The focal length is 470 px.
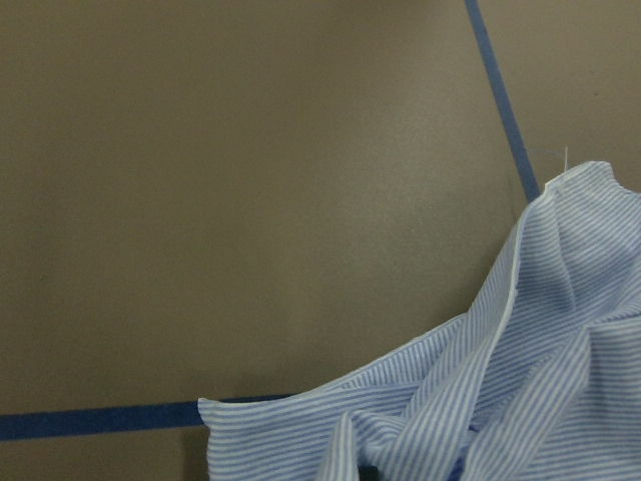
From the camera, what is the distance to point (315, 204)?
9.62 inches

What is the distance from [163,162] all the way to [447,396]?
0.577 ft

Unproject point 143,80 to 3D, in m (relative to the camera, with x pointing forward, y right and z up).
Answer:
(0.260, -0.099, 0.091)

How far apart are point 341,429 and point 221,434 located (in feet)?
0.152

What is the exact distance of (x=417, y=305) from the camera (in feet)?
0.748

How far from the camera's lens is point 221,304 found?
212 millimetres

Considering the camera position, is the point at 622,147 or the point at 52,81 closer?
the point at 52,81

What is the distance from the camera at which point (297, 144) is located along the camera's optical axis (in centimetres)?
26.1

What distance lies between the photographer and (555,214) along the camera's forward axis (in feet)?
0.802

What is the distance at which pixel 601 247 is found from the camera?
0.238 meters

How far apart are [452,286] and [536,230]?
0.051 meters

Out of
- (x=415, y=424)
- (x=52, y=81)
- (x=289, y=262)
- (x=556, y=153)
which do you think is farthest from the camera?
(x=556, y=153)

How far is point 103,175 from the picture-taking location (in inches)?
9.10

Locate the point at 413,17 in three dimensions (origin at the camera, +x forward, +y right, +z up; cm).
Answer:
(32.3, 6.4, 15.6)

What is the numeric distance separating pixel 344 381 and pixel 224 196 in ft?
0.360

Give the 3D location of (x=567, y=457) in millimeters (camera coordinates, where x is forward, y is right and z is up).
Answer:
(196, 104, -91)

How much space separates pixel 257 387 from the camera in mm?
200

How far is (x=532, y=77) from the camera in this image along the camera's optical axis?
315 millimetres

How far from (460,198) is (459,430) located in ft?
0.435

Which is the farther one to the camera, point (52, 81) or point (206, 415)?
point (52, 81)

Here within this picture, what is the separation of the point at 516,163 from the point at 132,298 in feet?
0.738

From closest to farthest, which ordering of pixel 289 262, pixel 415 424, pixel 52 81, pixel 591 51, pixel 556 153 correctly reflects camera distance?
1. pixel 415 424
2. pixel 289 262
3. pixel 52 81
4. pixel 556 153
5. pixel 591 51

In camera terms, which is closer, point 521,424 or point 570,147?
point 521,424
